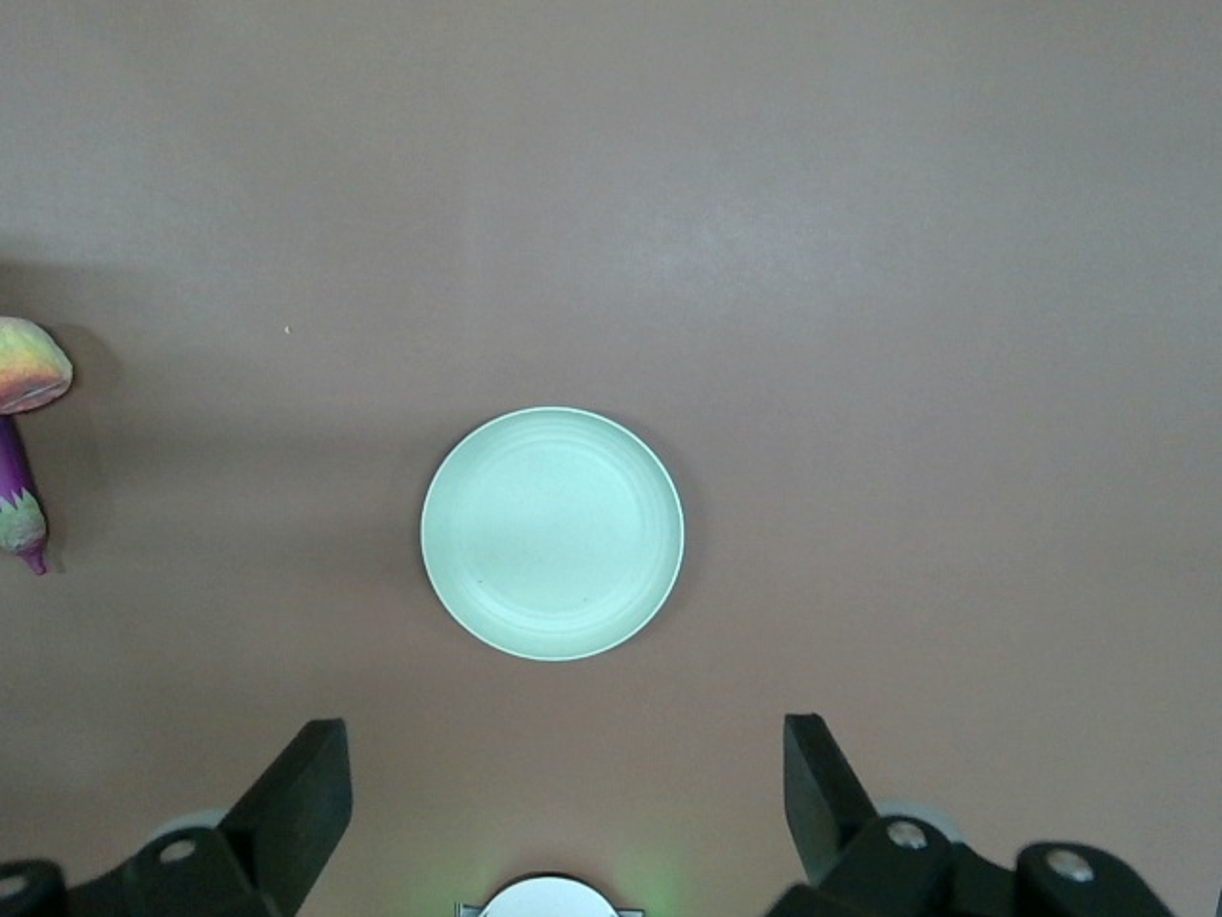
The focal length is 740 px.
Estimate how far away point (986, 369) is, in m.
0.632
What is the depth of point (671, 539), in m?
0.639
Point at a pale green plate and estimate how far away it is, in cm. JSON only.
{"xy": [554, 514], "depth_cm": 64.4}
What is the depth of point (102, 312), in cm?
61.2
